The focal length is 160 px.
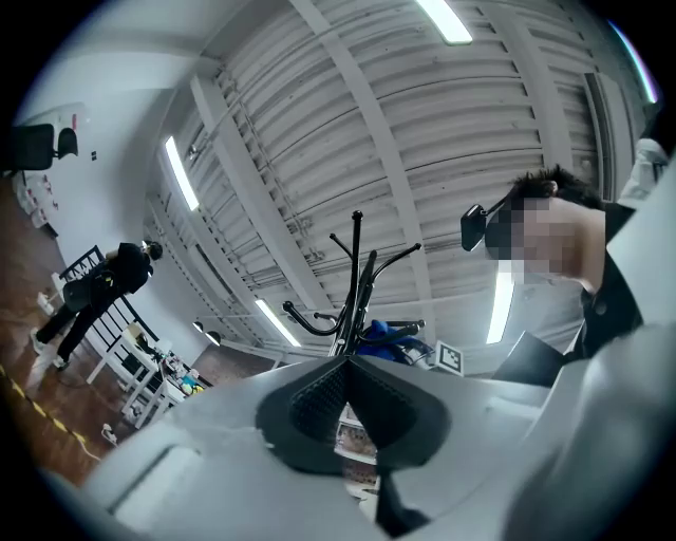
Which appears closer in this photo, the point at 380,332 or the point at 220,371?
the point at 380,332

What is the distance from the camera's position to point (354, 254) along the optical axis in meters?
0.313

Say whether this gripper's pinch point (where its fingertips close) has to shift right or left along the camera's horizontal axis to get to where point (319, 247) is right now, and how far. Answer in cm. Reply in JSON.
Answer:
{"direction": "left", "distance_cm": 37.9}

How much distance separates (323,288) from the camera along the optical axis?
2.644m

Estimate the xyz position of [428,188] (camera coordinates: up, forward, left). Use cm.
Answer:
(88.6, 137.6, -82.5)

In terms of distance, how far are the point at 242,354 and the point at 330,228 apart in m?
5.064

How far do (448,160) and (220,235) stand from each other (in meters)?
3.812

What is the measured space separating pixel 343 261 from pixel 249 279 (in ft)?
7.465

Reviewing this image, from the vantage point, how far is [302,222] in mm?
2025

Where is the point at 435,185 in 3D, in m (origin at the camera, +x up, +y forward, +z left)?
(0.908, 1.332, -0.890)

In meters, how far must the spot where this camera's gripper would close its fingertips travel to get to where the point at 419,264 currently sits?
1.724

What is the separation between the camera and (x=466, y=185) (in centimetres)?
122.0

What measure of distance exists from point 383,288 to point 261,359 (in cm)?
411.6

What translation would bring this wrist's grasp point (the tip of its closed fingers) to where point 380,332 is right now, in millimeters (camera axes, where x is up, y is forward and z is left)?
(-69, 224, -68)

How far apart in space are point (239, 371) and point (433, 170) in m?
6.125

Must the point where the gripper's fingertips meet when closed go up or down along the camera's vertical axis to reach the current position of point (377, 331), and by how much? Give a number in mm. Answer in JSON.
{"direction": "down", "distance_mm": 68}

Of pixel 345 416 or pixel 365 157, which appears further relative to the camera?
pixel 345 416

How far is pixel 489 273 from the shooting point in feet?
5.291

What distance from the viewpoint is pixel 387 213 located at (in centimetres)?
166.2

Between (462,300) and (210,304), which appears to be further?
(210,304)

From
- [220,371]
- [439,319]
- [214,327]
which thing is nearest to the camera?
[439,319]

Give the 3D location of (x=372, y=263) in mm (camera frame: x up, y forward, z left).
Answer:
(43, 526, -88)

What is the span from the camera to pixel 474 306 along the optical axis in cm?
194.2

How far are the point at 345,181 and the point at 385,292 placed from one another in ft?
5.149

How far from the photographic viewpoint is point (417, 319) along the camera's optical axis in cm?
241.3

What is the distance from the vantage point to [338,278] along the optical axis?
2412 millimetres

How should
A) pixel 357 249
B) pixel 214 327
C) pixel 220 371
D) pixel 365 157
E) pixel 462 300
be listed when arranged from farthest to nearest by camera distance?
pixel 214 327, pixel 220 371, pixel 462 300, pixel 365 157, pixel 357 249
